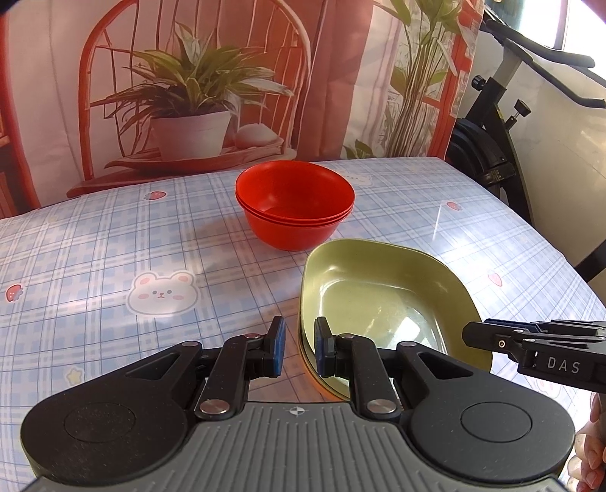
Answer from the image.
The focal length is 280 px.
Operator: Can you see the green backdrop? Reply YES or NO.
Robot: NO.
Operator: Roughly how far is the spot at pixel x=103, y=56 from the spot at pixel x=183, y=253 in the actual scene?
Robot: 0.353m.
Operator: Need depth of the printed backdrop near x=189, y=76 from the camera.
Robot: 0.368m.
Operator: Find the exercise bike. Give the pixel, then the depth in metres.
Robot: x=504, y=144, 0.644m
